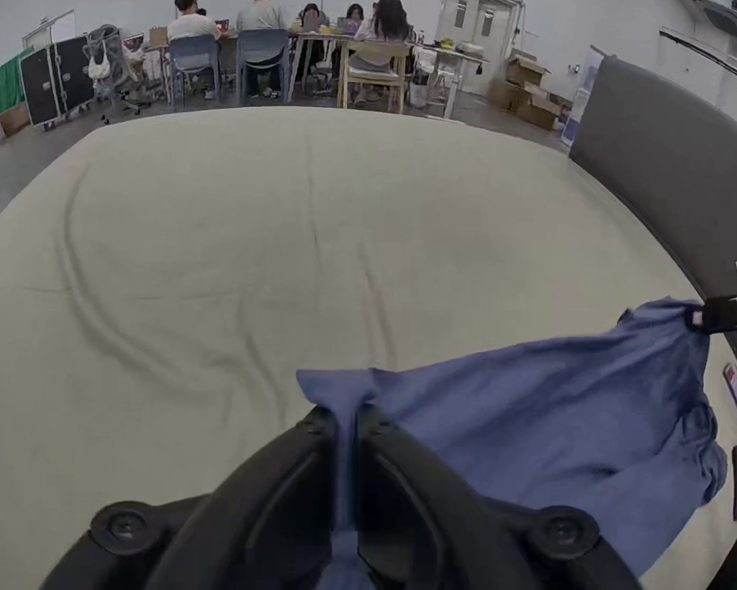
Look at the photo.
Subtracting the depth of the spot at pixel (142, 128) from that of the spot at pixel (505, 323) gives -33.3 centimetres.
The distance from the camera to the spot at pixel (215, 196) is 46.5 centimetres.
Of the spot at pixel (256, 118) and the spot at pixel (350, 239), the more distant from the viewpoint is the spot at pixel (256, 118).
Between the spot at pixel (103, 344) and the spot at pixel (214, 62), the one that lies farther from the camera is the spot at pixel (214, 62).
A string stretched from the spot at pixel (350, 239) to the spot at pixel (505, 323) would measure 24.6 centimetres.
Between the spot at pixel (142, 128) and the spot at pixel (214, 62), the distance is 224.5 centimetres.
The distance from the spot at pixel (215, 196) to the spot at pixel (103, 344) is 31.7 centimetres.
